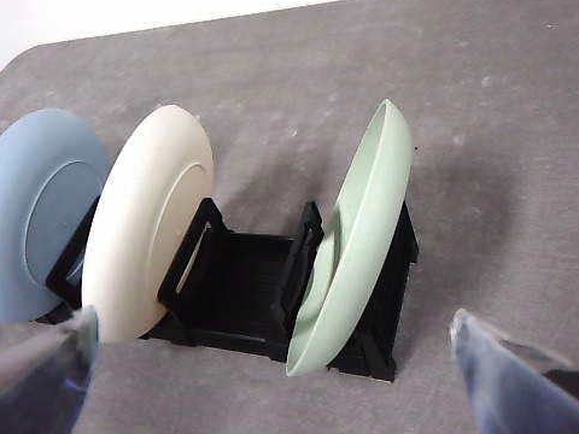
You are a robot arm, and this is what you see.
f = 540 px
**Say how far the tool tip is from the blue plate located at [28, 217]. [cm]**
35.2

**The rack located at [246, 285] — how far ahead of the fingertips along the approach axis? [cm]**
32.8

**How much lateral travel brings the tool tip in line with the rack? [cm]**
2.8 left

